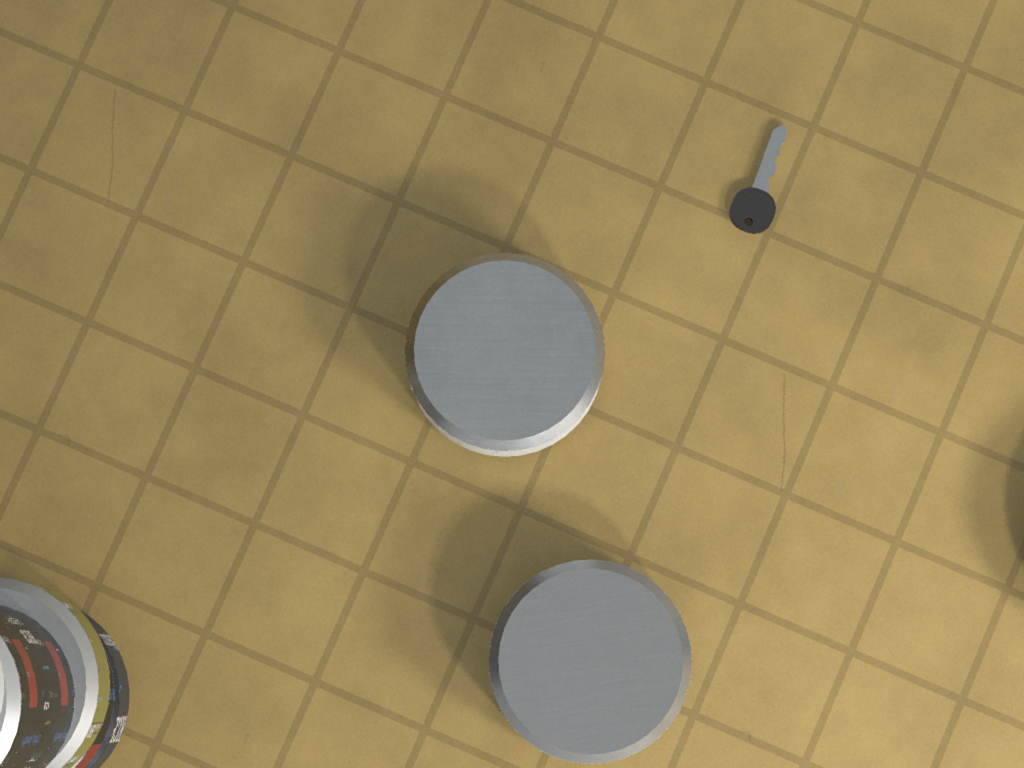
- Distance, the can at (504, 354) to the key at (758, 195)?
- About 0.138 meters apart.
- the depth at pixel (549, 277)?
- Approximately 1.025 meters.
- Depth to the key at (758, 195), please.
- That's 1.061 meters.
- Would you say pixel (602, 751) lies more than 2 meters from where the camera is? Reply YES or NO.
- NO
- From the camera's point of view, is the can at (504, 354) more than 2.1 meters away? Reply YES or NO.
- NO
